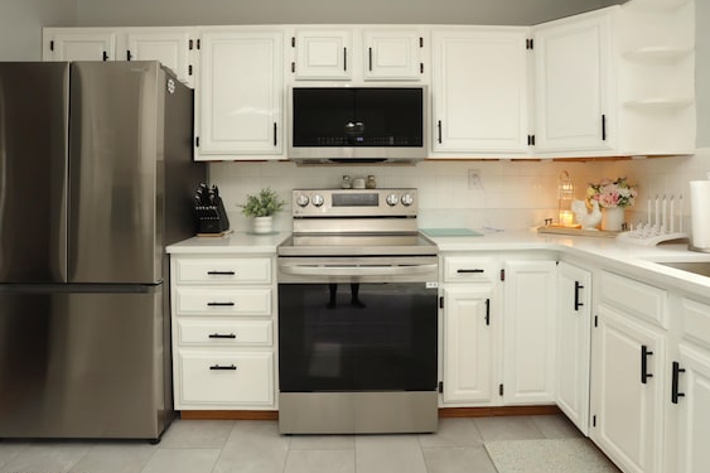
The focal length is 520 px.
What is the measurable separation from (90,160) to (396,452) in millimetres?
1932

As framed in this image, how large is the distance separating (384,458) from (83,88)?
215 centimetres

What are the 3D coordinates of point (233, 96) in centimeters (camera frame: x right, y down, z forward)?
(-68, -78, 294)

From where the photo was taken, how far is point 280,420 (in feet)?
8.36

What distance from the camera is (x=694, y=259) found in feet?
6.91

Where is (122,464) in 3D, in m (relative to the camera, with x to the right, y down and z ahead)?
(-1.01, 1.00, 2.31)

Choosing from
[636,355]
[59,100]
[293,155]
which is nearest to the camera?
[636,355]

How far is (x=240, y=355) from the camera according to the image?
8.67 ft

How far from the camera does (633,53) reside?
2566 millimetres

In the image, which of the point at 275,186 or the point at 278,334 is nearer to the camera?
the point at 278,334

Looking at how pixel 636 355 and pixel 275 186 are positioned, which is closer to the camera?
pixel 636 355

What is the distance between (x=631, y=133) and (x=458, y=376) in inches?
59.4

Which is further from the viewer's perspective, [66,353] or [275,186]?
[275,186]

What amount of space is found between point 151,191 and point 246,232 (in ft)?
2.94

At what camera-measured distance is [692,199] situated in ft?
7.34

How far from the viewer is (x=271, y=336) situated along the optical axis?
8.63 ft

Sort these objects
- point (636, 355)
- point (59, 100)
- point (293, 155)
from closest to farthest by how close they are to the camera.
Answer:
point (636, 355)
point (59, 100)
point (293, 155)

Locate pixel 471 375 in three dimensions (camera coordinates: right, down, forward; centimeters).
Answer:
(59, 70, 264)

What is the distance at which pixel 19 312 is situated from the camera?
2448 mm

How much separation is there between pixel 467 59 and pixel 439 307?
1.40 metres

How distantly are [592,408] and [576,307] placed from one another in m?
0.44

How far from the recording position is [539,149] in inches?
116

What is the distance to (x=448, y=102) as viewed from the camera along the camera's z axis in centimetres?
294
